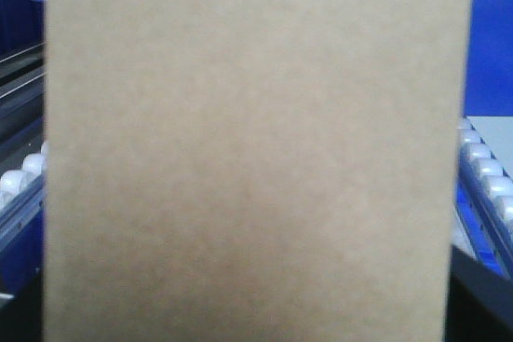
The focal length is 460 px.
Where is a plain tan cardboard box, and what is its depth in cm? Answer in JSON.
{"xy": [255, 62], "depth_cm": 6.6}
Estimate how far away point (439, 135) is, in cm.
6.7
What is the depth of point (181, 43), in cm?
6.6
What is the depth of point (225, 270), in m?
0.069
